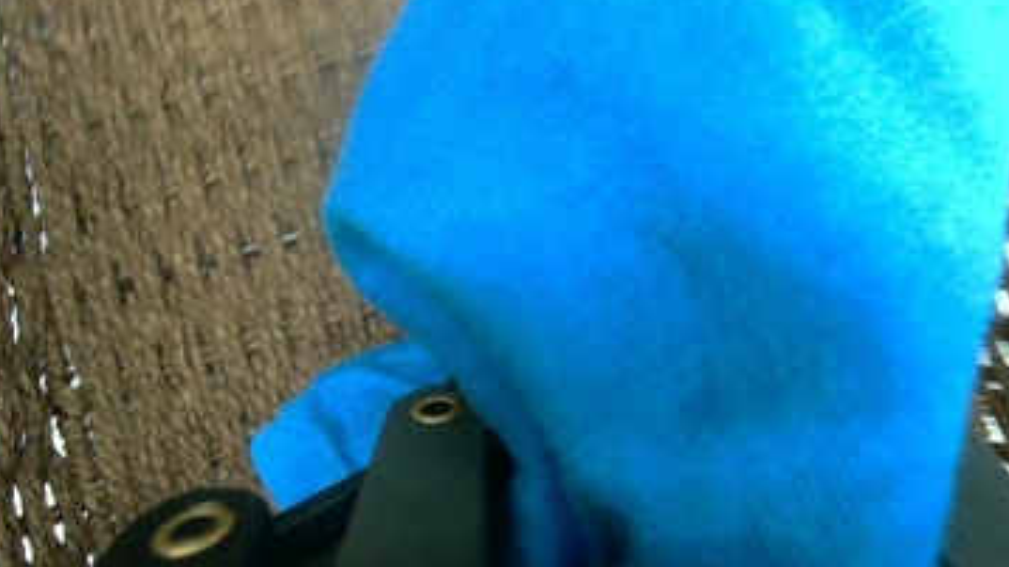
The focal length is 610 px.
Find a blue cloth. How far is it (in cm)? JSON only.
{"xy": [714, 260], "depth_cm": 6.0}
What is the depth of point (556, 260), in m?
0.065
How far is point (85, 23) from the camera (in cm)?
18.4
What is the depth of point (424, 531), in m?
0.061
